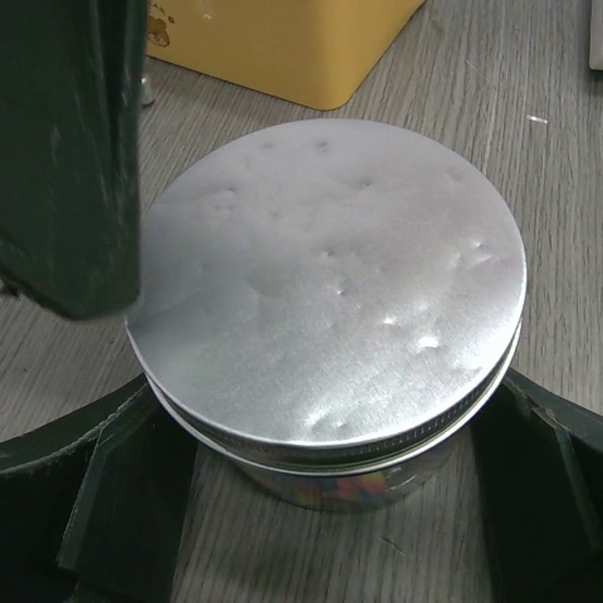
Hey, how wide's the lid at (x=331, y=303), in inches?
The lid at (x=331, y=303): about 3.2 in.
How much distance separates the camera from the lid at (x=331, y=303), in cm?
Close to 9.2 cm.
